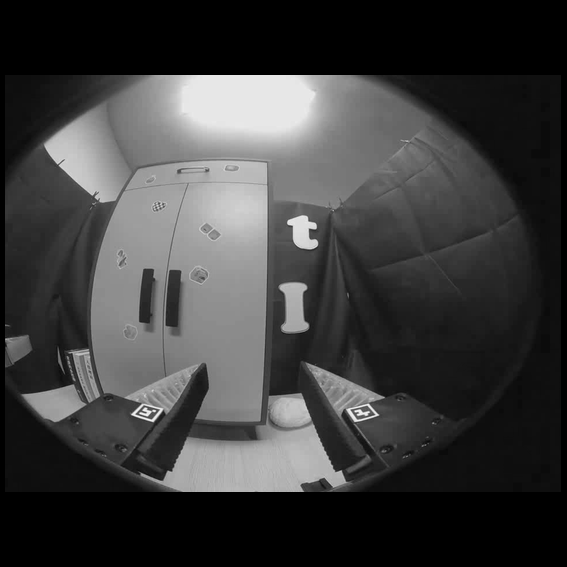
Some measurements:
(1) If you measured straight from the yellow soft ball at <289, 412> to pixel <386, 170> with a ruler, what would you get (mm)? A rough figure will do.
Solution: 1376
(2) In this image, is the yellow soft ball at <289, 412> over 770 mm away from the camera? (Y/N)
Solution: N
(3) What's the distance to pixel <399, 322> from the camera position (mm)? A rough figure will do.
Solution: 650
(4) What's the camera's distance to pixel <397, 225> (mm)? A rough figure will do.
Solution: 660
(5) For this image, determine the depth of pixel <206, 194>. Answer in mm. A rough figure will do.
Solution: 457
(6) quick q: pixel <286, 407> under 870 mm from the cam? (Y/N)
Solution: Y
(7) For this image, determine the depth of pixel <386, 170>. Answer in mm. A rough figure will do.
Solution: 747
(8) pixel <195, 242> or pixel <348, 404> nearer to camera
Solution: pixel <348, 404>
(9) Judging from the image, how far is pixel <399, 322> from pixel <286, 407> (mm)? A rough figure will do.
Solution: 577
